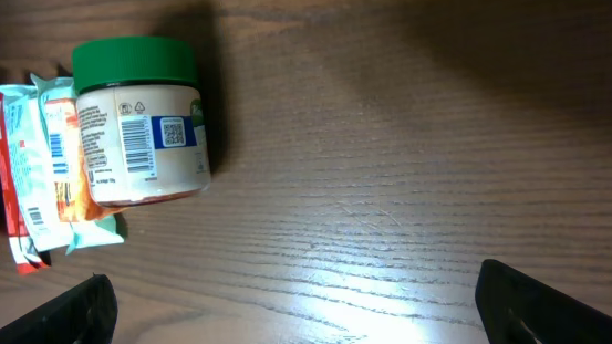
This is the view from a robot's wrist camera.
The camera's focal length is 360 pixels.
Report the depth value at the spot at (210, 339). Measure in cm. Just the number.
24.9
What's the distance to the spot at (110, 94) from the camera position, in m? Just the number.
0.172
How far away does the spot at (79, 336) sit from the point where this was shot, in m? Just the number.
0.078
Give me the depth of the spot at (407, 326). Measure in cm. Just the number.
20.5
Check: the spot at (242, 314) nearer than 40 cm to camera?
yes
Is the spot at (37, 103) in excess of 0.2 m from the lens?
yes
